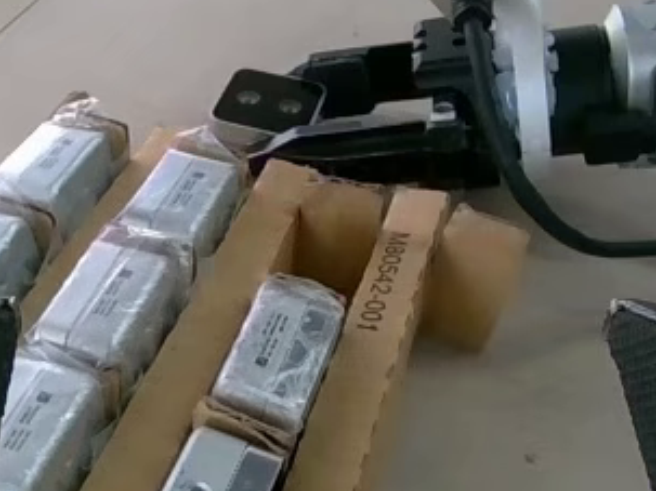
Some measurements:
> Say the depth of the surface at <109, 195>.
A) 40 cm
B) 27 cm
B
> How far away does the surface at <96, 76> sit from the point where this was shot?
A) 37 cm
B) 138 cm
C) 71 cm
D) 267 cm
A
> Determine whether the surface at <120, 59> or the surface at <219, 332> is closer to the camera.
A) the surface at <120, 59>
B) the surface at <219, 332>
B
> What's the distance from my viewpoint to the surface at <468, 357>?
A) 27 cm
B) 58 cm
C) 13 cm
A
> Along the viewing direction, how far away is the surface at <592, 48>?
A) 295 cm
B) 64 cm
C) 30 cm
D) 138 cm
C
